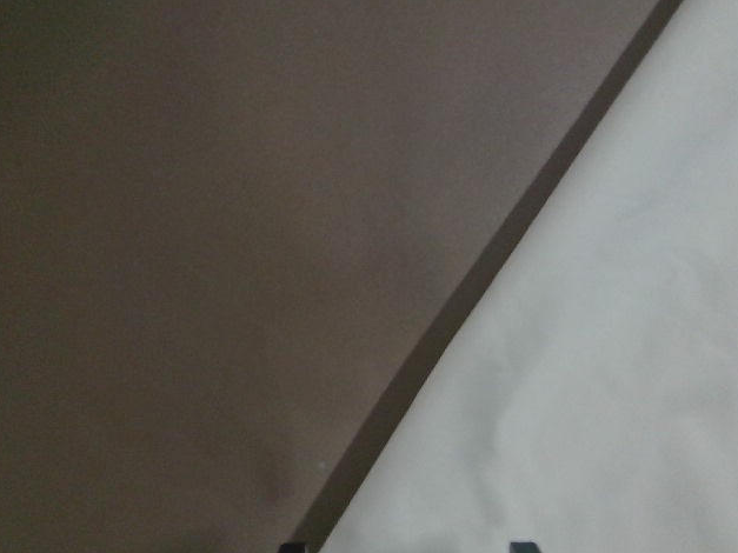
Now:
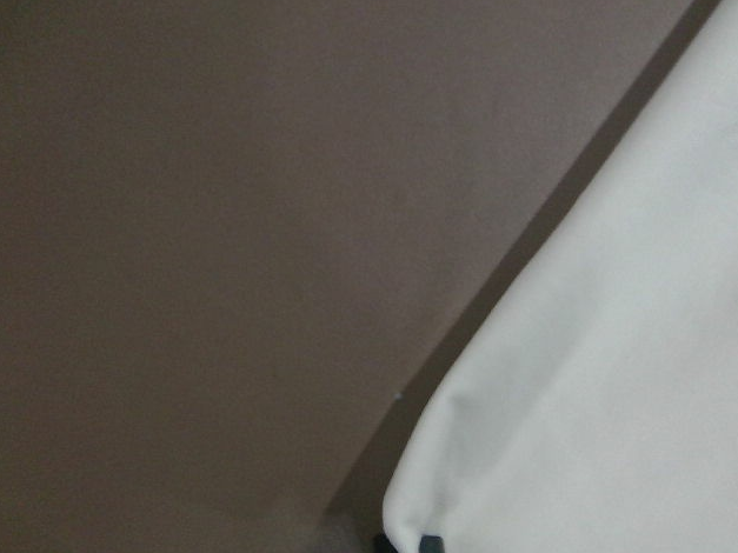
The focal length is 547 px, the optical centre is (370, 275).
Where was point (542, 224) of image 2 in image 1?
[464, 289]
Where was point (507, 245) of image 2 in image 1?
[433, 309]
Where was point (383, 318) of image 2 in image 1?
[320, 379]
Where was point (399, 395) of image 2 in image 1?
[336, 449]
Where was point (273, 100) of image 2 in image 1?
[218, 186]
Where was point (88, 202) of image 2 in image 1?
[48, 284]
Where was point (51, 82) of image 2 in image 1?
[13, 176]
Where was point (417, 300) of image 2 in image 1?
[351, 362]
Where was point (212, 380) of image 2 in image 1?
[163, 441]
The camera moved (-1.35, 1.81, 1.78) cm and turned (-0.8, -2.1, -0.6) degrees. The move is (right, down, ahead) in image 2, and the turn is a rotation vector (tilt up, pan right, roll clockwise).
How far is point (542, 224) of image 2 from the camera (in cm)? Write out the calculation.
Same point in image 1: (464, 289)
Lens distortion: small
Corrected for the turn = (464, 289) rotated by (0.8, 2.1, 0.6) degrees = (485, 283)
Parallax in y = 283 - 224 = 59 px
Pixels from centre = 283 - 275 = 8 px
Depth = (focal length · move down - pixels from centre · move ahead) / parallax = (547 · 1.81 - 8 · 1.78) / 59 = (990.07 - 14.24) / 59 = 975.83 / 59 = 16.5 cm
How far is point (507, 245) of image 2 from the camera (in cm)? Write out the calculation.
Same point in image 1: (433, 309)
Lens distortion: small
Corrected for the turn = (433, 309) rotated by (0.8, 2.1, 0.6) degrees = (453, 302)
Parallax in y = 302 - 245 = 57 px
Pixels from centre = 302 - 275 = 27 px
Depth = (focal length · move down - pixels from centre · move ahead) / parallax = (547 · 1.81 - 27 · 1.78) / 57 = (990.07 - 48.06) / 57 = 942.01 / 57 = 16.5 cm
